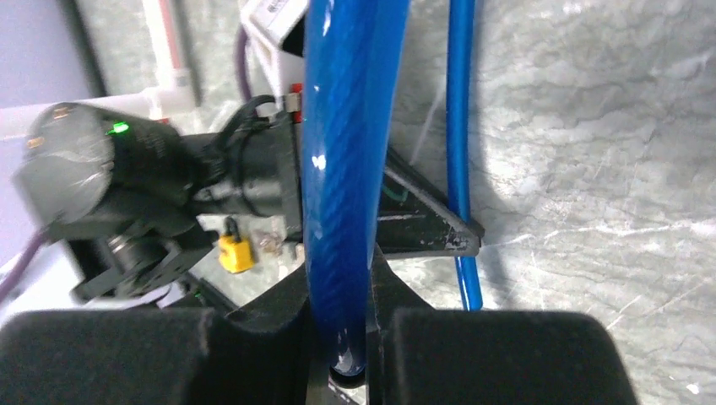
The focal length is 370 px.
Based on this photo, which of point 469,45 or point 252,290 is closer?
point 469,45

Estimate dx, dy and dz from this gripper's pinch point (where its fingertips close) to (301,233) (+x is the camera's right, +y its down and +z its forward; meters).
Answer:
(-0.029, -0.001, 0.049)

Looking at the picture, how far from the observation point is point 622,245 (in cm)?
17.3

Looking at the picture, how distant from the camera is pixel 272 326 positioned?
63 mm

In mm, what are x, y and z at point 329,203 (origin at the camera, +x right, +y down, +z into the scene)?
(-6, 0, 61)

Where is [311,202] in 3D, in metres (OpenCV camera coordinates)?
(-0.009, 0.000, 0.063)

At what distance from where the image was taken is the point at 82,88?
64.6 cm

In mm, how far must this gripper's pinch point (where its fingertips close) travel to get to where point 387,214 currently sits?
67

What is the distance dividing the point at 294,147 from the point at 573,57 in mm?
139

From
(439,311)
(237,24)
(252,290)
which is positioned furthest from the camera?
(252,290)

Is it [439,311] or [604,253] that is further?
[604,253]

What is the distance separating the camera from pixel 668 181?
0.504ft

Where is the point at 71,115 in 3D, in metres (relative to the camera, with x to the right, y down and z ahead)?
(-0.132, -0.038, 0.163)

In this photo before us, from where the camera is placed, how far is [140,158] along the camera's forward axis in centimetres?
17.7

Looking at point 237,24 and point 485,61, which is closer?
point 485,61

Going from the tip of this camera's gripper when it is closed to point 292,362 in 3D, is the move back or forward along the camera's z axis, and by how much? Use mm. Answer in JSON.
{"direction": "back", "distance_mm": 90}

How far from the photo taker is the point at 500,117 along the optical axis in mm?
192

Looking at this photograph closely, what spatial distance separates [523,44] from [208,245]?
238mm

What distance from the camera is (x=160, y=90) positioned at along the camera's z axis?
0.379 meters

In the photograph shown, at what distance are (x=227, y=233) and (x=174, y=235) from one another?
0.227 metres

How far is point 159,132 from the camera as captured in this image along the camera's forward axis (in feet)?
0.640

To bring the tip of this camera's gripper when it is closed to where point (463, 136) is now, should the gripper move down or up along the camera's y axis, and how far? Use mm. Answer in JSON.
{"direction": "up", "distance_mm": 54}

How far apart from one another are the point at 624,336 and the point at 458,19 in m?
0.182

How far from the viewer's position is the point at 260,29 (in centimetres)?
18.6

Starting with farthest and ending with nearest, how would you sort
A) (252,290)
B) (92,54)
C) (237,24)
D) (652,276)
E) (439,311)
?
(92,54) > (252,290) > (237,24) > (652,276) > (439,311)
